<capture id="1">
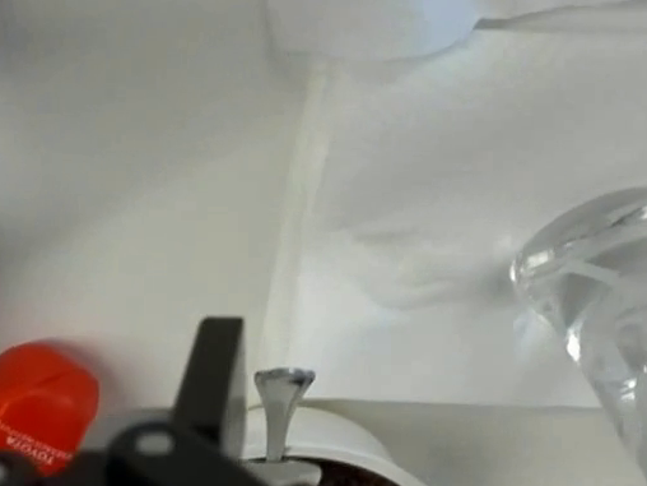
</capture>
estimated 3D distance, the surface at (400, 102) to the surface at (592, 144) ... 3 in
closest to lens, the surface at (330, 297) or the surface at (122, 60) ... the surface at (122, 60)
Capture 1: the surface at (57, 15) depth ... 13 in
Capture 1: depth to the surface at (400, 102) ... 13 in
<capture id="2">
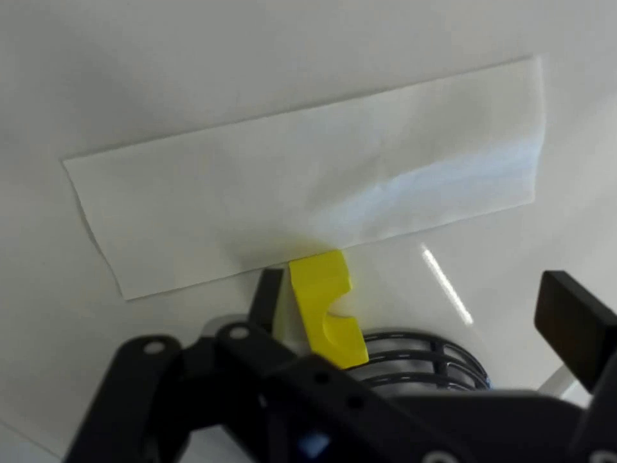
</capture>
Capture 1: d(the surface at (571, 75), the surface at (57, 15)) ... 7 in
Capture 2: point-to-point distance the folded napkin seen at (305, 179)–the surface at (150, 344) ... 6 in
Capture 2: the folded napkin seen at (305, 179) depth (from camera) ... 10 in
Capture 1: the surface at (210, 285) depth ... 15 in
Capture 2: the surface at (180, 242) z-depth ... 10 in
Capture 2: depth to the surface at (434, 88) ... 9 in
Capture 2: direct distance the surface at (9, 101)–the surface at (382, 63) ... 7 in
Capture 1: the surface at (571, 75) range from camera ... 13 in
